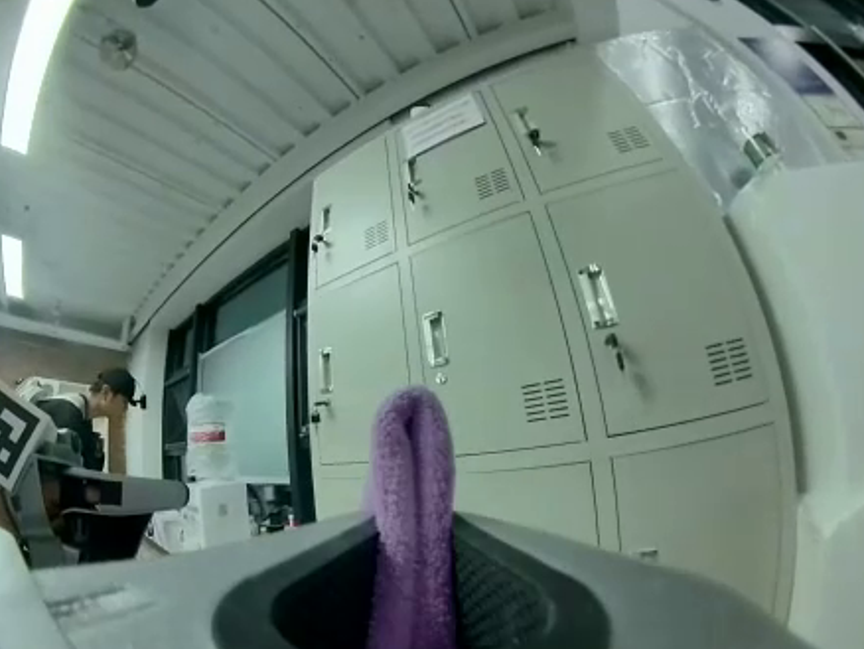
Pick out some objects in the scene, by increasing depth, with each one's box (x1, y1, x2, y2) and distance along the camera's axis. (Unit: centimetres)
1. metal locker cabinet: [548, 172, 767, 436], 38.4 cm
2. metal locker cabinet: [456, 462, 598, 546], 41.4 cm
3. metal locker cabinet: [491, 51, 665, 193], 49.5 cm
4. metal locker cabinet: [410, 215, 584, 456], 51.0 cm
5. metal locker cabinet: [395, 116, 521, 245], 59.8 cm
6. metal locker cabinet: [308, 266, 410, 464], 66.7 cm
7. metal locker cabinet: [312, 138, 395, 288], 75.7 cm
8. clear plastic water bottle: [185, 393, 237, 481], 139.1 cm

